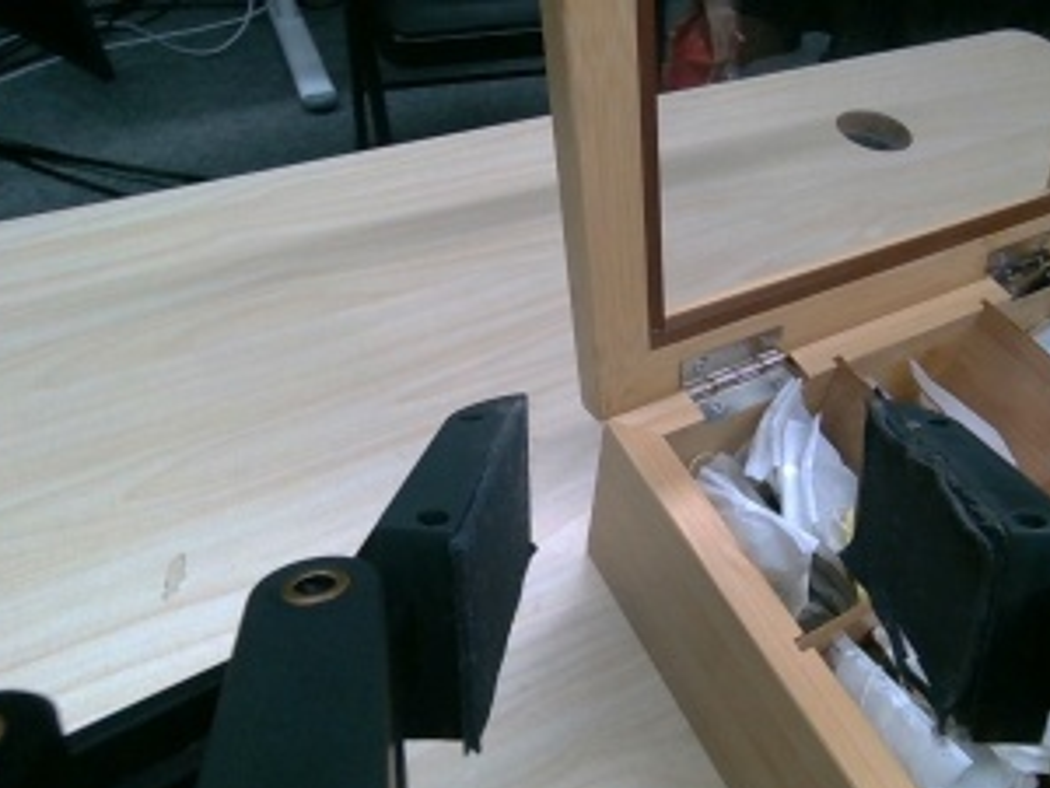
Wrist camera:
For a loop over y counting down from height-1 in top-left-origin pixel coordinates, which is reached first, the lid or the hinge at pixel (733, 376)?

the hinge

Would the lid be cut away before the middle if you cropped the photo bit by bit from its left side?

no

